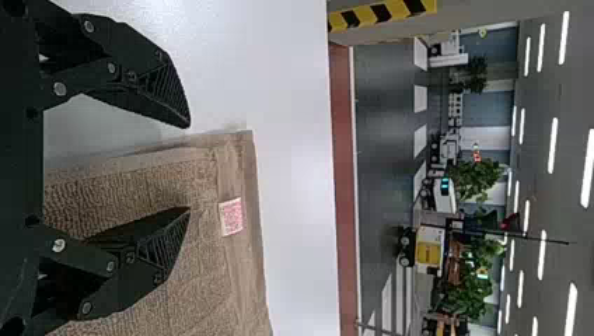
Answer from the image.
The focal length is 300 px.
How far into the scene is pixel x=266, y=219, counting from the camera, in feet? Answer in a sentence.
I'd estimate 1.0 ft.
I'd like the distance from the camera to pixel x=359, y=223. Measure in feet. Answer in a sentence.
The depth is 11.1 ft.
Can you tell me whether pixel x=254, y=93 or pixel x=315, y=93 is closer to the camera? Tell me briefly.
Pixel x=254, y=93.
Depth of pixel x=556, y=157 from the viewer, in feet? Tell me briefly.
Depth: 21.3 ft.
is the camera less than 100 ft away from pixel x=470, y=97
(yes/no)
Yes.
